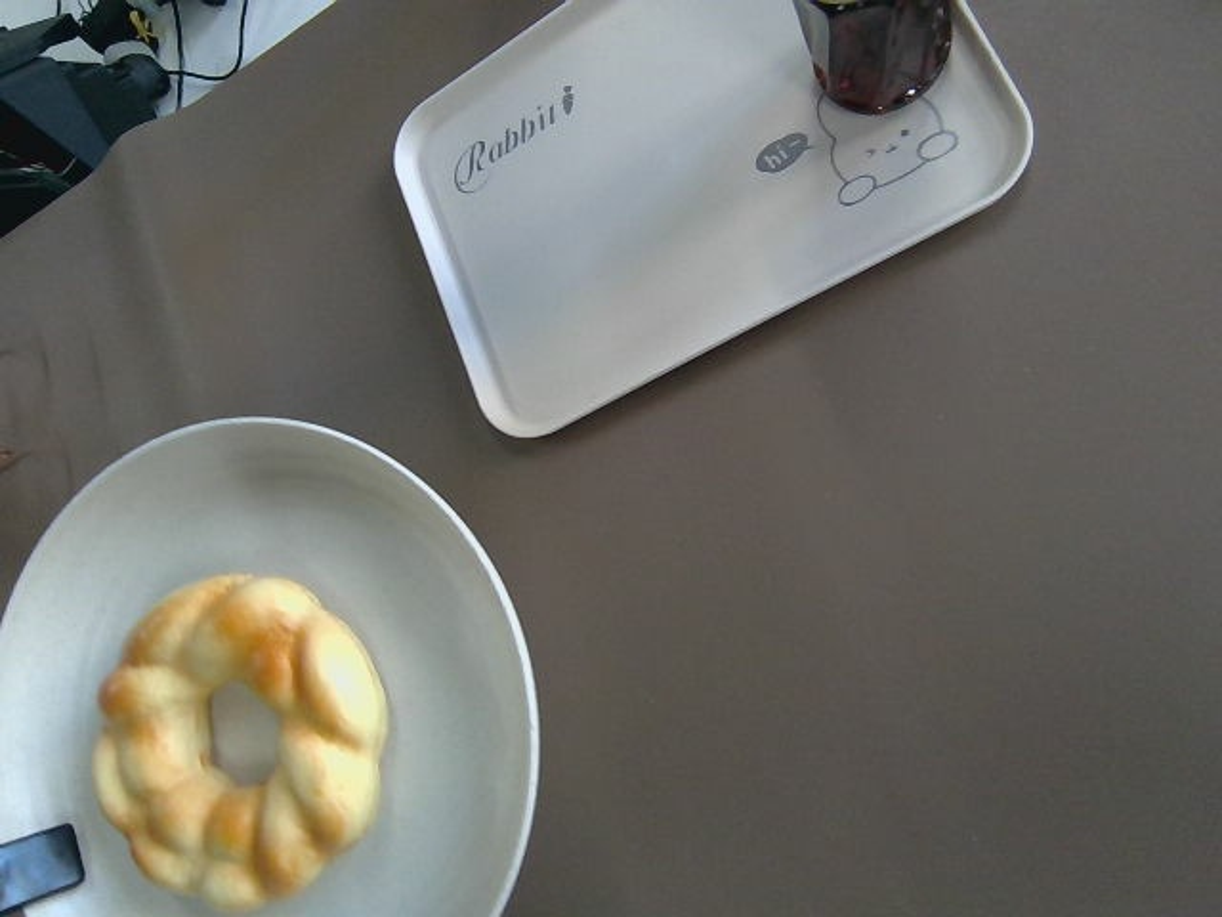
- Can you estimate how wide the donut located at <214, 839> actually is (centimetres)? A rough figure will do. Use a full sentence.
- To grasp the donut located at <214, 839>, the gripper must open about 9 centimetres.
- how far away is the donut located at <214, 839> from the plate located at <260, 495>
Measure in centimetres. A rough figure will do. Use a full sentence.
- Measured in 3D, the distance from the plate located at <260, 495> to the donut located at <214, 839> is 10 centimetres.
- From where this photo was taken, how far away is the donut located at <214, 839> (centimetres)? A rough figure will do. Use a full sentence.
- In this image, the depth of the donut located at <214, 839> is roughly 25 centimetres.
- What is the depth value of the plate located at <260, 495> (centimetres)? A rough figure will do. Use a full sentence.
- The plate located at <260, 495> lies at roughly 25 centimetres from the camera.
